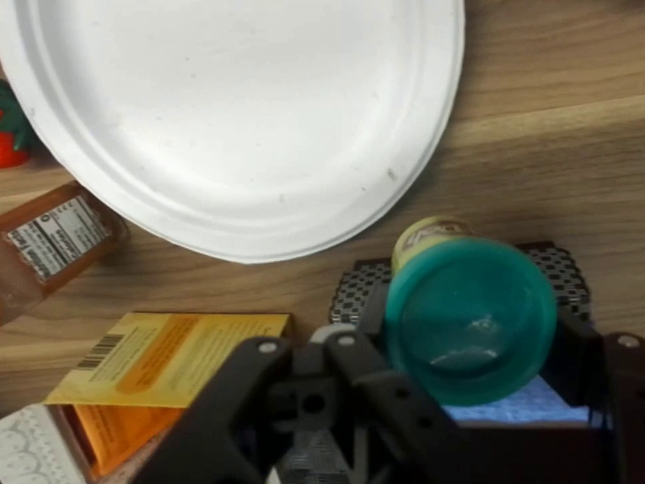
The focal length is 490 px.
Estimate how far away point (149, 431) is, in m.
0.30
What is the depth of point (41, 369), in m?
0.36
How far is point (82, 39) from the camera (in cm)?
24.1
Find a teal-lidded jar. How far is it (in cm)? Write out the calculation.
Location: (471, 303)
Opposite edges: (387, 302), (555, 325)
Size in pixels = sqrt((555 - 387)^2 + (325 - 302)^2) = 170 px
Physical size ≈ 4.9 cm
Depth = focal length * physical size / size in pixels = 490 * 4.9 / 170 = 14.1 cm
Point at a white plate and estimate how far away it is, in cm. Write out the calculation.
Location: (242, 115)
Opposite edges: (37, 131), (442, 131)
Size in pixels = 442 - 37 = 405 px
Physical size ≈ 20.2 cm
Depth = focal length * physical size / size in pixels = 490 * 20.2 / 405 = 24.4 cm
